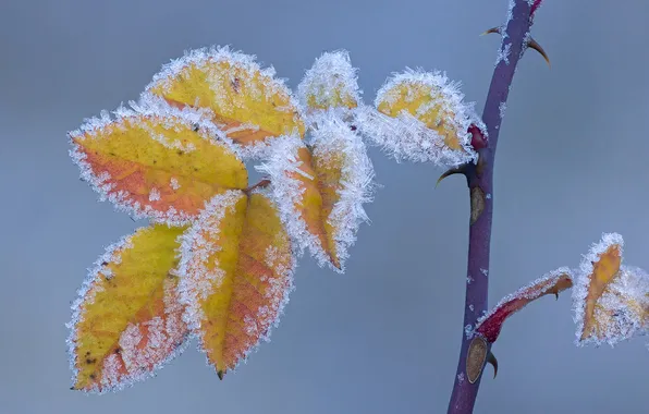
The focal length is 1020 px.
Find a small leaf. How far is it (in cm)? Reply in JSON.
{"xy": [235, 276], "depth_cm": 14.4}
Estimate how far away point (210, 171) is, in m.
0.147
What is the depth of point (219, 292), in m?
0.142
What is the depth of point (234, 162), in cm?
14.7
